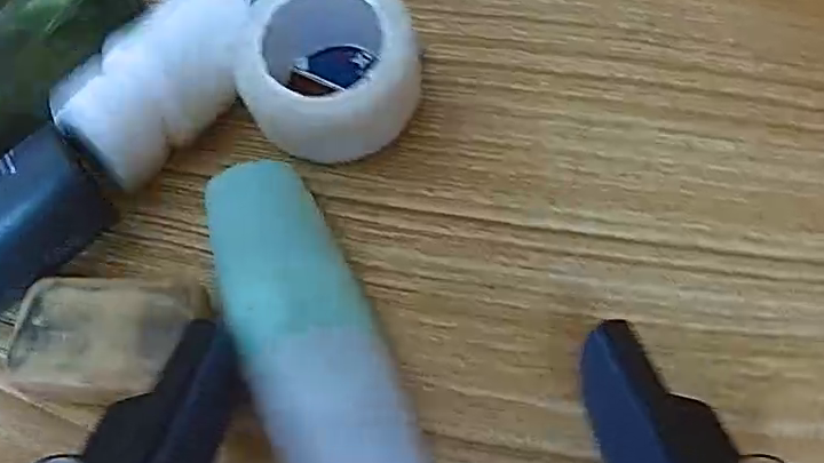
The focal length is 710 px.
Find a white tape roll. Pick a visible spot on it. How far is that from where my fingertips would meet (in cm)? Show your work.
Where the fingertips would meet: pixel (409, 360), depth ≈ 12.9 cm
White tape roll: pixel (313, 14), depth ≈ 15.2 cm
Forward = object depth - fingertip depth = 15.2 - 12.9 = 2.3 cm
Right of the fingertips ≈ -2.1 cm
Down from the fingertips ≈ -6.9 cm
Straight-line distance = √(forward² + right² + down²) = √(2.3² + (-2.1)² + (-6.9)²) = 7.6 cm
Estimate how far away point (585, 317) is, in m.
0.13
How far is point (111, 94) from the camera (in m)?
0.14
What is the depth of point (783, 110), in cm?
16.2
